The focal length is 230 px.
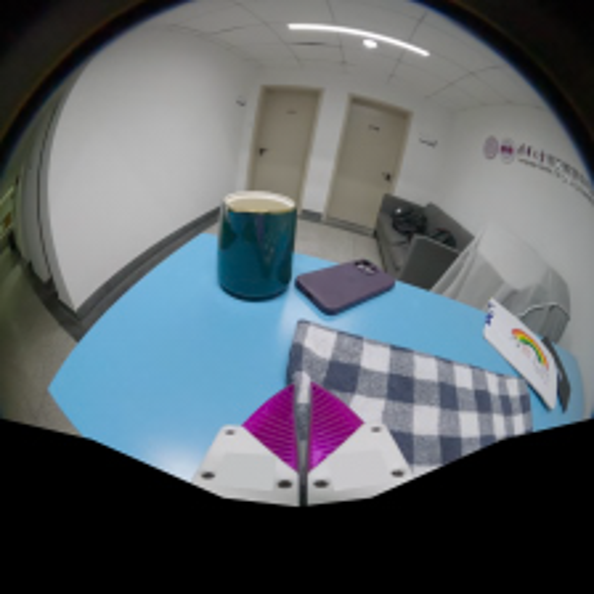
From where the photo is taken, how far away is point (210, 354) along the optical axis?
21.9 cm

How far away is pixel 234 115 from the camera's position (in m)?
2.48

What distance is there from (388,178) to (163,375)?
378.1 centimetres

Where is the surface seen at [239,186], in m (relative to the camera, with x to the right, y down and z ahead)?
(-0.947, -1.804, 3.451)

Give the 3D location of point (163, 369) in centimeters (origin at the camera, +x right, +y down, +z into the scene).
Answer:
(-13.0, 7.1, 18.9)

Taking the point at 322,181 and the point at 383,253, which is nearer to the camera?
the point at 383,253

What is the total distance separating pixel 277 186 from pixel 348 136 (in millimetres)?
1450

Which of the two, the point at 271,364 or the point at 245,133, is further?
the point at 245,133

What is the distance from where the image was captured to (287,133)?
9.930 ft

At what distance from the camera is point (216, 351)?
0.22 m

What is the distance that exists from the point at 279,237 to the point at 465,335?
335mm

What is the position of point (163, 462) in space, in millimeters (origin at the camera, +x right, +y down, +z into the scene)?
(-105, 130, 120)

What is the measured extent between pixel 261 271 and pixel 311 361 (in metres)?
0.12

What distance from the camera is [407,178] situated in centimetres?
290.8

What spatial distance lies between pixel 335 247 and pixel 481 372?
2683mm

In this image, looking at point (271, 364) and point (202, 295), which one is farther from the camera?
point (202, 295)

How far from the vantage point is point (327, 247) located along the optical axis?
107.69 inches

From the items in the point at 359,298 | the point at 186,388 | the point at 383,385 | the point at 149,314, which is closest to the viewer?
the point at 186,388

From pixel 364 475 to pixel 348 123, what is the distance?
385.3cm

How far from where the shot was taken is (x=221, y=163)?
2714mm

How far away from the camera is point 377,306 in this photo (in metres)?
0.33

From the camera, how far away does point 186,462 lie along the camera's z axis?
12.7cm

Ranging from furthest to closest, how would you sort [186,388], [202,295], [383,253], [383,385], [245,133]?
[245,133] > [383,253] > [202,295] > [383,385] > [186,388]
